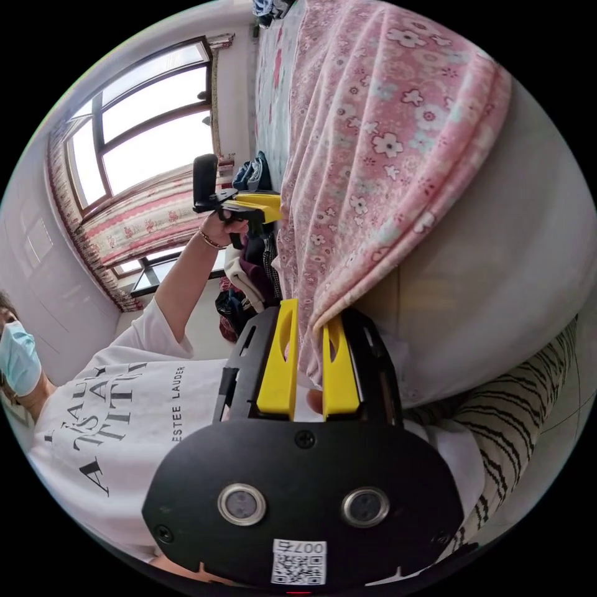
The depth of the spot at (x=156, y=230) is 1.55 meters.
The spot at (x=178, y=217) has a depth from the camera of 1.54 meters.
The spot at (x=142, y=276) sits 1.87 meters from the camera.
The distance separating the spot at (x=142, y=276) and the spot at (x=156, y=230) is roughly 0.77 meters.
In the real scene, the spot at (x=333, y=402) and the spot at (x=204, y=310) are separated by 2.40 meters, point to point.
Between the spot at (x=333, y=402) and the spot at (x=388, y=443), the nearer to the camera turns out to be the spot at (x=388, y=443).
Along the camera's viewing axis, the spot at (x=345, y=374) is 0.07 meters out.
